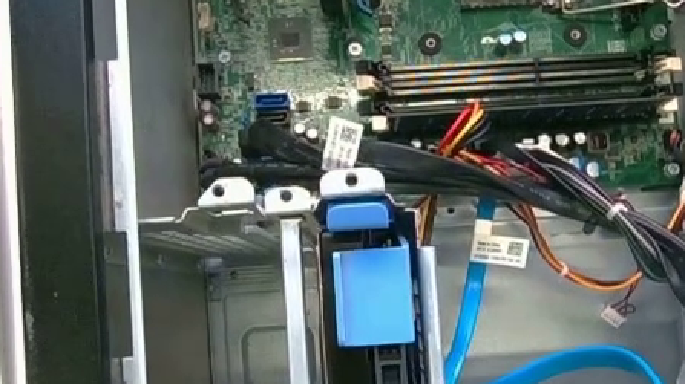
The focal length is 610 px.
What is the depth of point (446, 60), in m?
0.311
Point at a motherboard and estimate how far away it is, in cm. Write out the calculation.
Pixel: (380, 8)
Endpoints: (195, 36), (670, 36)
Apparent size = 670 - 195 = 475 px
Actual size ≈ 24.4 cm
Distance = focal length · actual size / apparent size = 610 · 24.4 / 475 = 31.3 cm
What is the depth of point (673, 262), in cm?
23.8
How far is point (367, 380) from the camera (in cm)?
16.8
